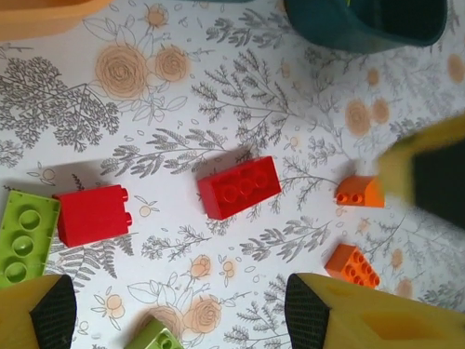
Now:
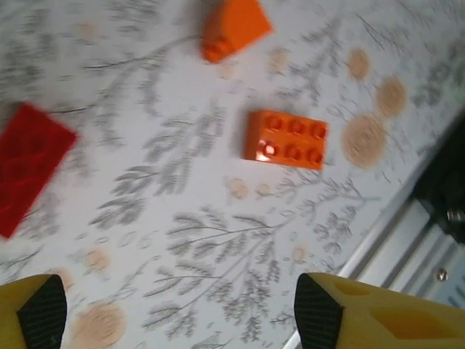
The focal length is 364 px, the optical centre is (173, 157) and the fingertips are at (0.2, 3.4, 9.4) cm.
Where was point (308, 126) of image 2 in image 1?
[370, 273]
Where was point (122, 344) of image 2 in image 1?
[207, 338]
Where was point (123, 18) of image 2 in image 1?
[313, 150]
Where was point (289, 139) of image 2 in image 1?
[360, 273]
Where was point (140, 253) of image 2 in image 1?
[250, 283]
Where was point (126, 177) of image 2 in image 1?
[270, 232]
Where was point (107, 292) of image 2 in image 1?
[221, 295]
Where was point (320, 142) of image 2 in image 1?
[372, 287]
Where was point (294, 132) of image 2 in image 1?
[363, 271]
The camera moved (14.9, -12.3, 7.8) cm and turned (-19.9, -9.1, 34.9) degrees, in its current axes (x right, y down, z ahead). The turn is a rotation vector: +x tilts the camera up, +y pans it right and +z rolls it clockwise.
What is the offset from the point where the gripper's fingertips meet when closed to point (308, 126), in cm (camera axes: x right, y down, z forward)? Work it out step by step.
In image 1: (370, 273)
Lens distortion: small
Without the rotation = (370, 273) rotated by (19.9, 9.1, -34.9) degrees = (449, -11)
Shift in x = 449 - 308 = 141 px
Pixels from centre = 449 - 173 = 276 px
Depth = (focal length * move right - pixels from centre * move ahead) / shift = (364 * 14.9 - 276 * 7.8) / 141 = (5423.6 - 2152.8) / 141 = 3270.8 / 141 = 23.2 cm
Right of the camera = (x - centre x) * depth / focal length = (308 - 173) * 23.2 / 364 = 8.6 cm
Down from the camera = (y - centre y) * depth / focal length = (126 - 157) * 23.2 / 364 = -2.0 cm
Offset = (right, down, depth) - fingertips = (8.6, -2.0, 23.2) - (0.2, 3.4, 9.4) = (8.4, -5.4, 13.8) cm
If I closed now, would that point be between the fingertips? no
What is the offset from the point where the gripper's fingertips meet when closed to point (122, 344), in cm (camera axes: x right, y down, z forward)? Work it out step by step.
In image 1: (207, 338)
Lens distortion: small
Without the rotation = (207, 338) rotated by (19.9, 9.1, -34.9) degrees = (316, 145)
Shift in y = 145 - 344 = -199 px
Pixels from centre = 145 - 157 = -12 px
Depth = (focal length * move down - pixels from centre * move ahead) / shift = (364 * (-12.3) - (-12) * 7.8) / (-199) = (-4477.2 - (-93.6)) / (-199) = -4383.6 / (-199) = 22.0 cm
Right of the camera = (x - centre x) * depth / focal length = (122 - 173) * 22.0 / 364 = -3.1 cm
Down from the camera = (y - centre y) * depth / focal length = (344 - 157) * 22.0 / 364 = 11.3 cm
Offset = (right, down, depth) - fingertips = (-3.1, 11.3, 22.0) - (0.2, 3.4, 9.4) = (-3.3, 7.9, 12.6) cm
If I closed now, would that point be between the fingertips? no
